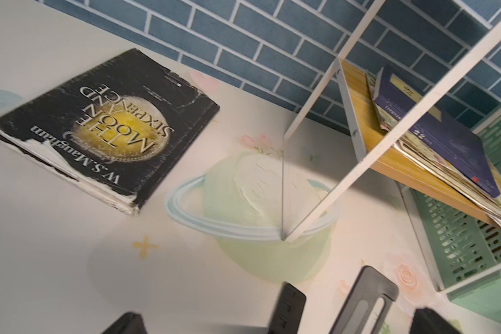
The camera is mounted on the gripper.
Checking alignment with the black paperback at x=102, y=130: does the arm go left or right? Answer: My answer: left.
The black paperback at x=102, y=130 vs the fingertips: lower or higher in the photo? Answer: In the photo, the black paperback at x=102, y=130 appears higher than the fingertips.
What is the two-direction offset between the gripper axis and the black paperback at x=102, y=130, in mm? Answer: Move the gripper 196mm left and 31mm down.
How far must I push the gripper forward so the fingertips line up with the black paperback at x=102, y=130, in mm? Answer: The black paperback at x=102, y=130: 233mm.
